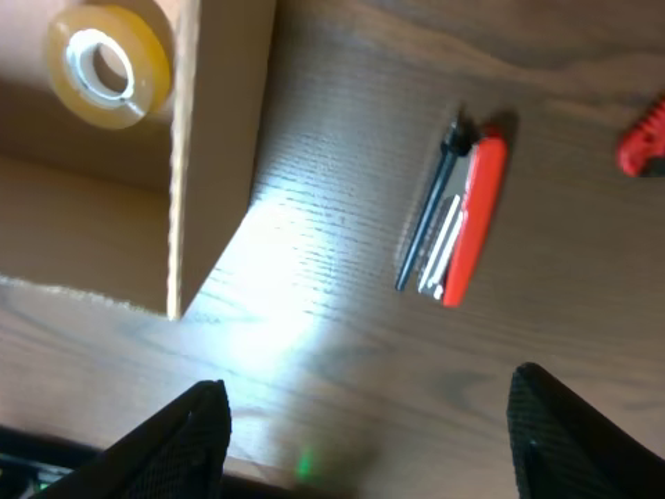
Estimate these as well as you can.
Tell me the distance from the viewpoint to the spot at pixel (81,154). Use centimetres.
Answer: around 26.4 centimetres
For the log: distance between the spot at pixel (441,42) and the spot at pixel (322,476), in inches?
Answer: around 13.9 inches
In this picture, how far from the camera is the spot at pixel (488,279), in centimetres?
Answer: around 27.2 centimetres
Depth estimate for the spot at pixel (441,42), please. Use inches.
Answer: around 8.3 inches
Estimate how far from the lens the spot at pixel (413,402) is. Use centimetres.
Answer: around 33.3 centimetres
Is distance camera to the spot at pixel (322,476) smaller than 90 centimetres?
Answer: yep
